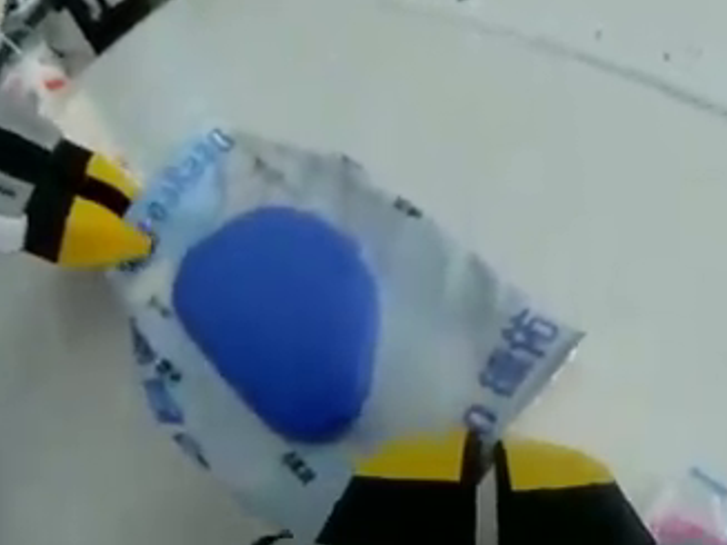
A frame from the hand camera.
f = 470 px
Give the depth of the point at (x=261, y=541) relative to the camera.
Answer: Around 5.6 in
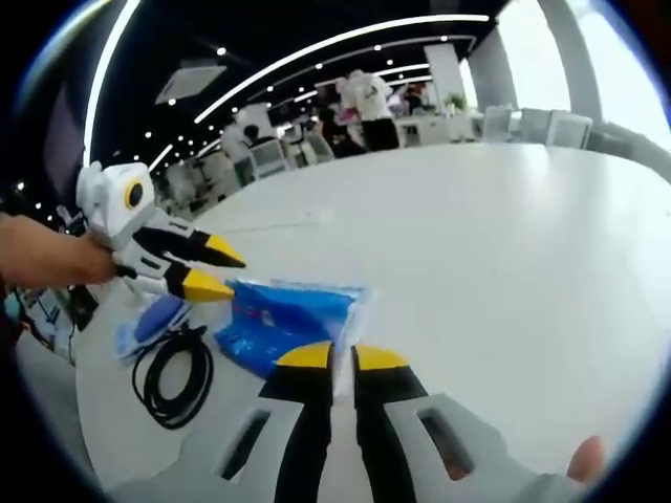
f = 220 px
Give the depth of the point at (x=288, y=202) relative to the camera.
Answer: Around 21.2 in
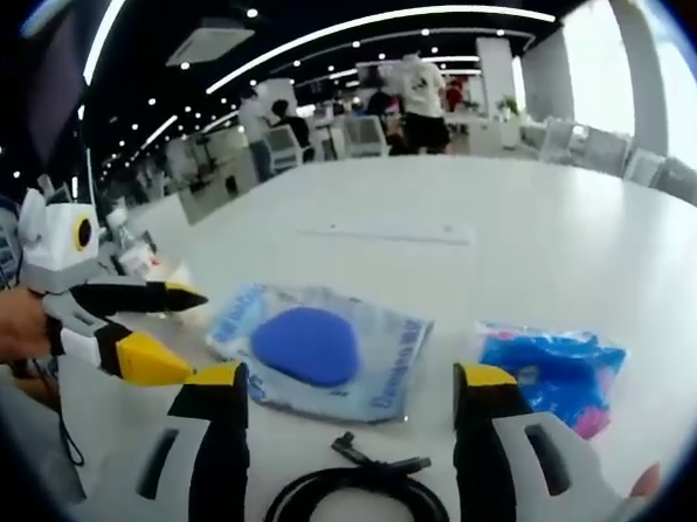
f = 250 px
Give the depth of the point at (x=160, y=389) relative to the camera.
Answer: Around 7.4 in
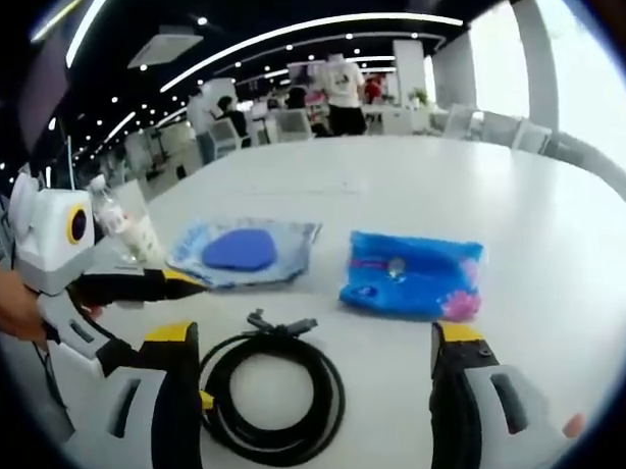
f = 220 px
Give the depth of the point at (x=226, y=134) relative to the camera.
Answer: Around 96.9 in
